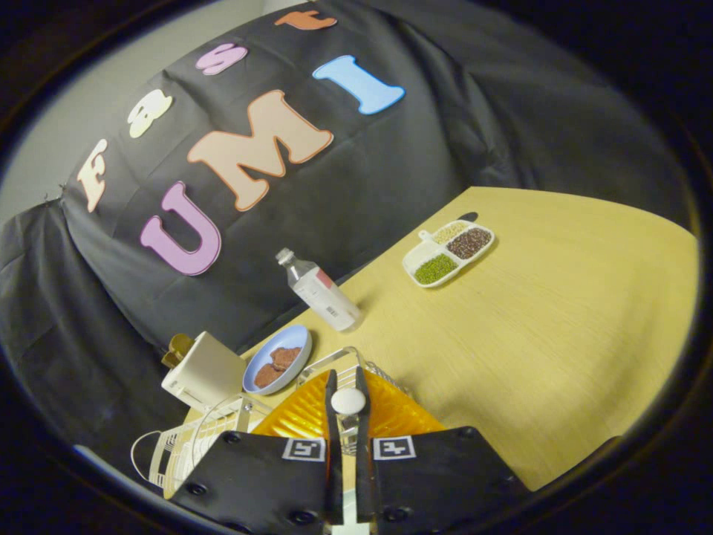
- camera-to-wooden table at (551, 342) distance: 16.5 centimeters
